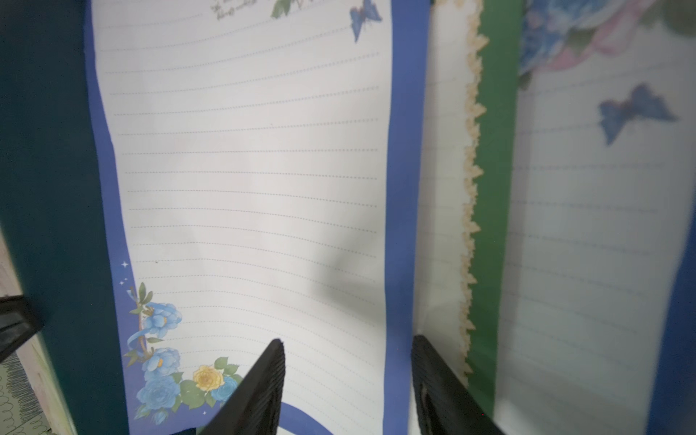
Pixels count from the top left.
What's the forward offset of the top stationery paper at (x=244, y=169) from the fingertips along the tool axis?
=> 43 mm.
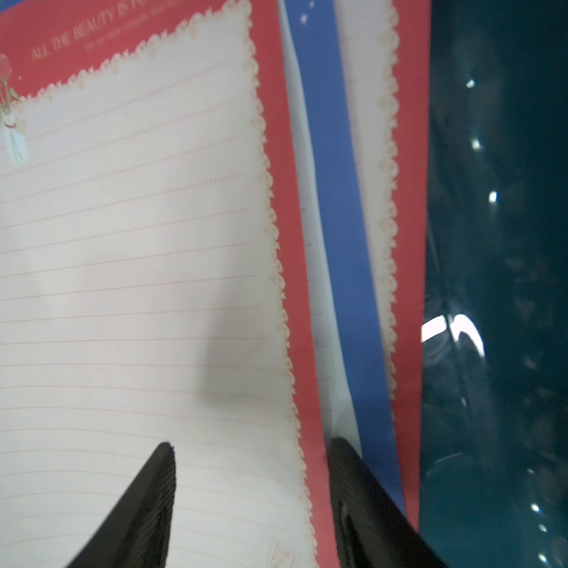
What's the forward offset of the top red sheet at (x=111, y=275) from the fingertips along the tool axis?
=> 38 mm.
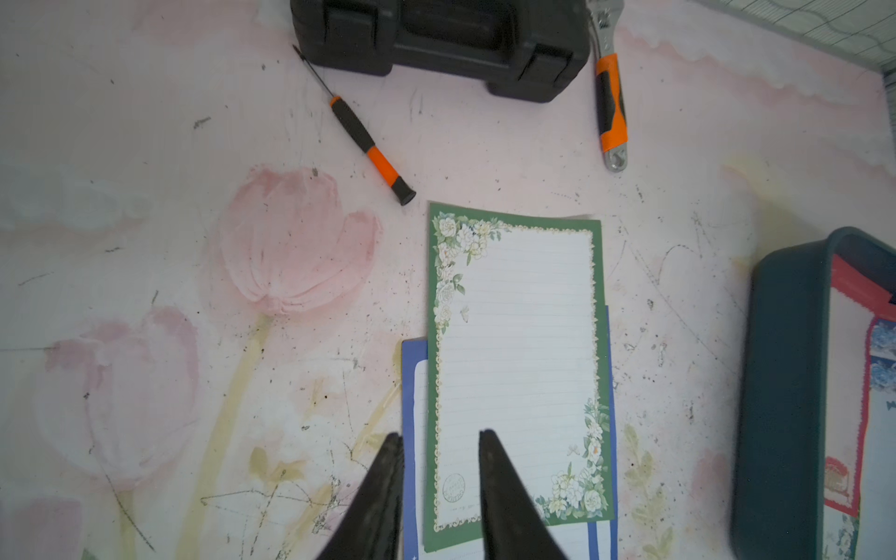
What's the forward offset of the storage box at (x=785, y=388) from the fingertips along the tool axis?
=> 159 mm.
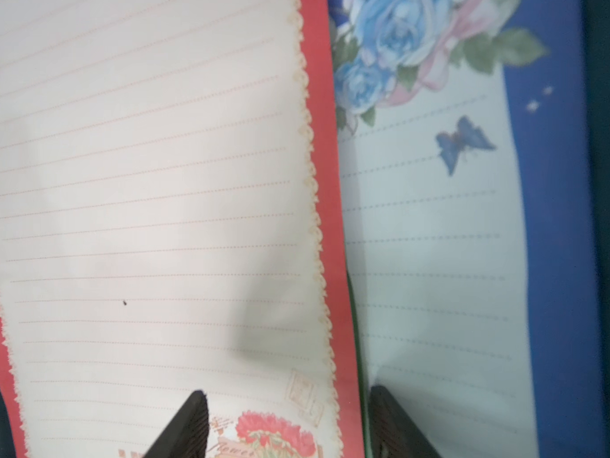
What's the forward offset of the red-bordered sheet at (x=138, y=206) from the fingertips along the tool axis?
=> 39 mm.
